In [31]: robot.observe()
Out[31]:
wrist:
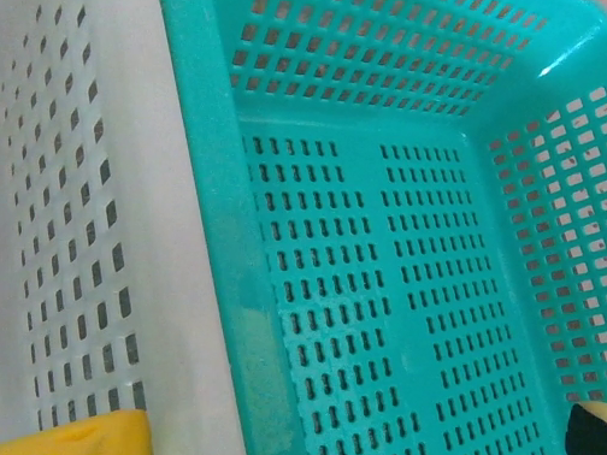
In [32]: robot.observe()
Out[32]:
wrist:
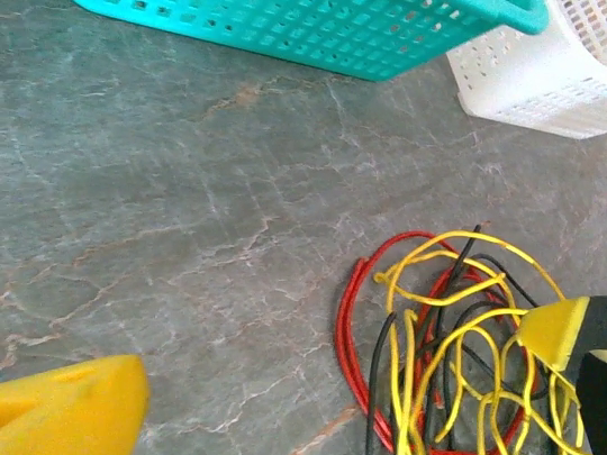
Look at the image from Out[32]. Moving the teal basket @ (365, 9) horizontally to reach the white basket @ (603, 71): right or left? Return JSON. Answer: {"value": "right"}
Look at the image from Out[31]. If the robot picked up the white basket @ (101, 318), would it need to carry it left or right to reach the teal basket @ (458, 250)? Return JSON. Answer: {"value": "right"}
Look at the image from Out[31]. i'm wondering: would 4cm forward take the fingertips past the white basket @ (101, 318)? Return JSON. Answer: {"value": true}
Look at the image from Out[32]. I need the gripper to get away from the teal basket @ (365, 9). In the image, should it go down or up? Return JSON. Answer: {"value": "down"}
